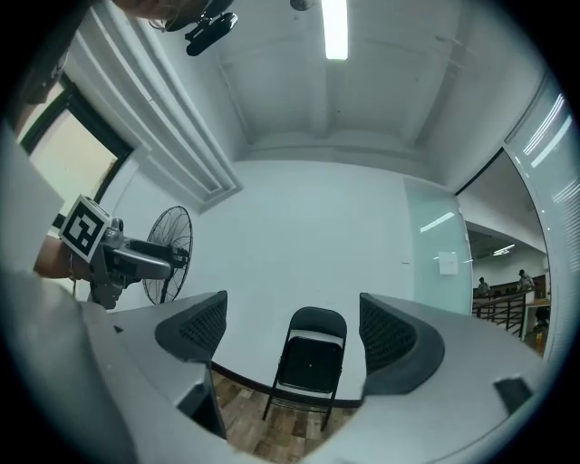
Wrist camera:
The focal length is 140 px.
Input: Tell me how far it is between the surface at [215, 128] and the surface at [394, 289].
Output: approximately 2650 millimeters
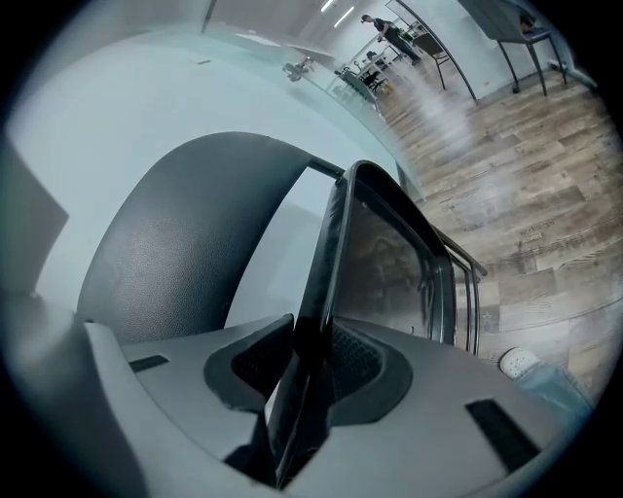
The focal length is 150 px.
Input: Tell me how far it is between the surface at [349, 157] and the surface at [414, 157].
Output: approximately 885 millimeters
